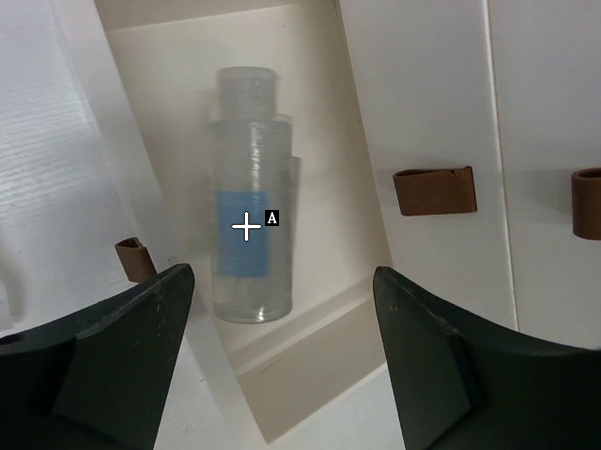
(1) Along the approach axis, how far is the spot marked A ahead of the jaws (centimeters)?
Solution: about 4.7 centimeters
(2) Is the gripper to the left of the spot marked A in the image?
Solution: no
